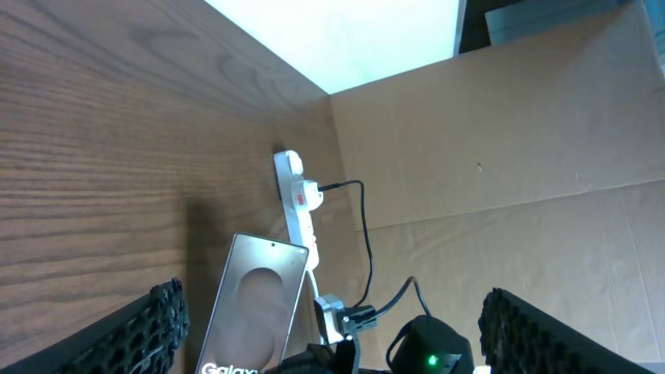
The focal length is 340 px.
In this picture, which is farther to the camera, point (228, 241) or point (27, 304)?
point (228, 241)

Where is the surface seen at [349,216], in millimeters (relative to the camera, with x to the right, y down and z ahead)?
(41, 82, 942)

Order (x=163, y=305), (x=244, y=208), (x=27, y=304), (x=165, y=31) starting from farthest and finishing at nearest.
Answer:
(x=244, y=208) > (x=165, y=31) > (x=27, y=304) > (x=163, y=305)

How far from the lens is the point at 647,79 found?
2.419ft

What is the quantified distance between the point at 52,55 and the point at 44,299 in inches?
6.98

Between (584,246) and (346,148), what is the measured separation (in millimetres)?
640

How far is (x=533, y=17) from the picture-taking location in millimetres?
860

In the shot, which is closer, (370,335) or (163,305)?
(163,305)

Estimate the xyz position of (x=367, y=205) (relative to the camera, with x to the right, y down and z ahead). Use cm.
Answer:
(9.2, 5.1, 96.2)

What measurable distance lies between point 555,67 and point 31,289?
39.03 inches

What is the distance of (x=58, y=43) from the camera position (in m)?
0.258

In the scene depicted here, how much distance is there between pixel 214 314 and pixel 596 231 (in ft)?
2.836

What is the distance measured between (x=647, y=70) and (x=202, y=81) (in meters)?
0.920

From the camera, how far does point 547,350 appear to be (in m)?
0.073

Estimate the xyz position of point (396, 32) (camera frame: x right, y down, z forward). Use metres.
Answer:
(0.127, -0.320, 0.696)

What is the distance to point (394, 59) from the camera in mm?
834

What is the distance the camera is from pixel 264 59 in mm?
610

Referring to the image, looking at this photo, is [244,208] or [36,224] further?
[244,208]

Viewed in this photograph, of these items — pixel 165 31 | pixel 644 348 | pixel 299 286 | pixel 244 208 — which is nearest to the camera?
pixel 299 286

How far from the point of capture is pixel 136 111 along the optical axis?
317 mm

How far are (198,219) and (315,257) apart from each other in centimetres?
26.7

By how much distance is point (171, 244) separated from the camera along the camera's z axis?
1.072ft

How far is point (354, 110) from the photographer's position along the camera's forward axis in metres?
0.963
